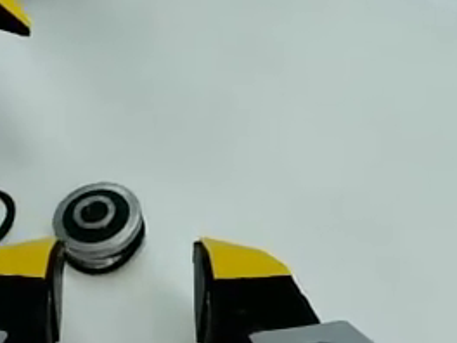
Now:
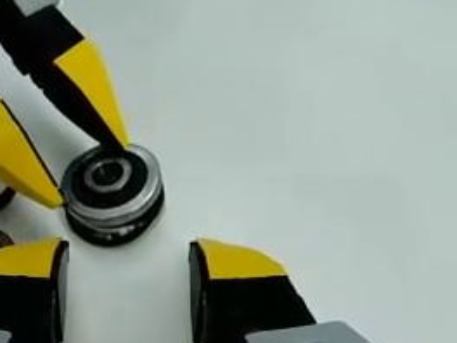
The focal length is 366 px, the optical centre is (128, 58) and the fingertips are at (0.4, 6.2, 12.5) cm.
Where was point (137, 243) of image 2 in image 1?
[122, 271]
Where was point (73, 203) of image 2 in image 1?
[63, 236]
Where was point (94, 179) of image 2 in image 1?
[82, 216]
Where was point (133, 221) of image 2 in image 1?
[118, 252]
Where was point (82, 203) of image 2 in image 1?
[71, 237]
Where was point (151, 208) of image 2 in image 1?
[134, 241]
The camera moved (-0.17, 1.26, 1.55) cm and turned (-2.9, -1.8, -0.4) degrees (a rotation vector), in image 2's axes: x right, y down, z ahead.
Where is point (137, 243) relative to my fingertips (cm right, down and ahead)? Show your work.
Same point in image 1: (122, 271)
Lens distortion: too large to triangulate
Depth ≈ 13.3 cm
Right of the camera ≈ 0.4 cm
Down from the camera ≈ 7.4 cm
Offset = (right, down, depth) − fingertips = (0.4, 7.4, 13.3) − (0.4, 6.2, 12.5) = (0.0, 1.2, 0.8) cm
Between the fingers? maybe
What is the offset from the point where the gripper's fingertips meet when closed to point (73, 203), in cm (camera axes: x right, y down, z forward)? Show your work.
Same point in image 1: (63, 236)
Lens distortion: too large to triangulate
Depth ≈ 13.5 cm
Right of the camera ≈ -2.2 cm
Down from the camera ≈ 5.7 cm
Offset = (right, down, depth) − fingertips = (-2.2, 5.7, 13.5) − (0.4, 6.2, 12.5) = (-2.6, -0.5, 1.0) cm
Between the fingers? maybe
